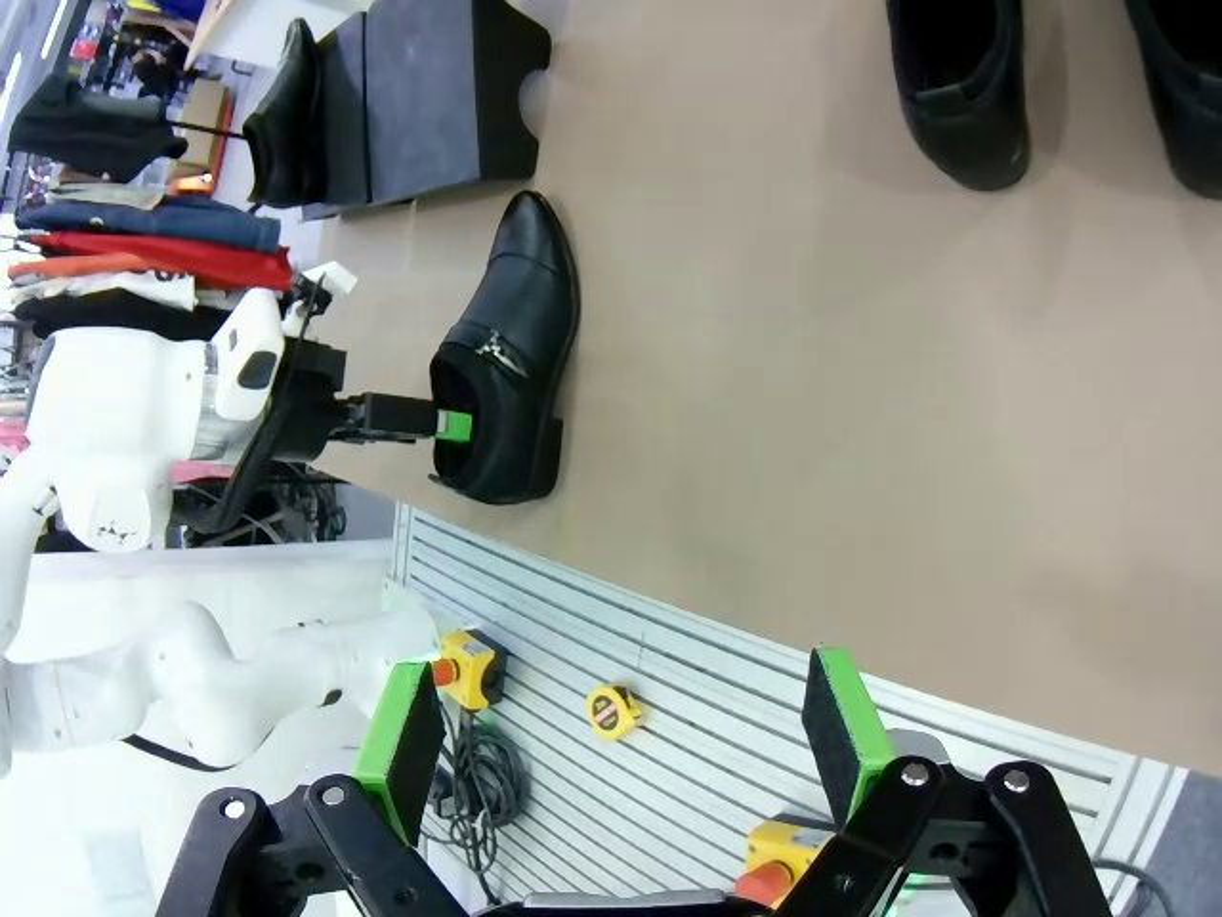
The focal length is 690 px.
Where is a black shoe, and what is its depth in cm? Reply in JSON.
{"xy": [499, 363], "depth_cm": 53.4}
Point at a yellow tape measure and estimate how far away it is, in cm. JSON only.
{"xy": [613, 711], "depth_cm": 70.7}
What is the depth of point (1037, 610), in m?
0.328
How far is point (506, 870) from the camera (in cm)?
87.2
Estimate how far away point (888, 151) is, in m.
0.382
